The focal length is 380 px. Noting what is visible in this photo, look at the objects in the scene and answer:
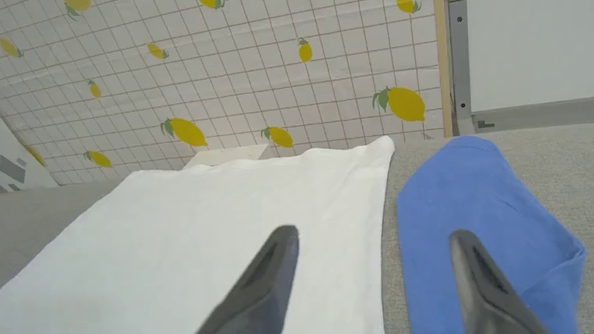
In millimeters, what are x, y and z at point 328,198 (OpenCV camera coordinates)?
(30, 29, 353)

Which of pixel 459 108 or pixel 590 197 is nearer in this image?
pixel 590 197

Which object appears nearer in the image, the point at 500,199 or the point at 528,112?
the point at 500,199

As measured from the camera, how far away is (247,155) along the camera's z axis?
104.7cm

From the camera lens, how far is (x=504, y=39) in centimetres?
90.2

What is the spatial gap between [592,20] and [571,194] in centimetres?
81.6

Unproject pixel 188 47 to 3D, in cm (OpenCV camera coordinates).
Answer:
(-25.0, -27.9, 98.4)

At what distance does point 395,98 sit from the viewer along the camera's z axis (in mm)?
887

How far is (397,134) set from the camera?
36.62 inches

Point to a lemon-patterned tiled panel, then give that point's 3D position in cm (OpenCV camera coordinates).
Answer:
(237,66), at (-13.6, -23.8, 97.2)

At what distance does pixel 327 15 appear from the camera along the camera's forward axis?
84.2 cm

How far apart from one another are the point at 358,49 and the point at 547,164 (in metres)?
0.61

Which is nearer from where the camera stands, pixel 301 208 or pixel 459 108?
pixel 301 208

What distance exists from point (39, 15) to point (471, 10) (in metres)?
1.05

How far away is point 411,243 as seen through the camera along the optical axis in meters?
0.27

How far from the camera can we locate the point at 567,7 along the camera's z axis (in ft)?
2.70

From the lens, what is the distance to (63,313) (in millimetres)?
323

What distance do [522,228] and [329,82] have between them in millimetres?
715
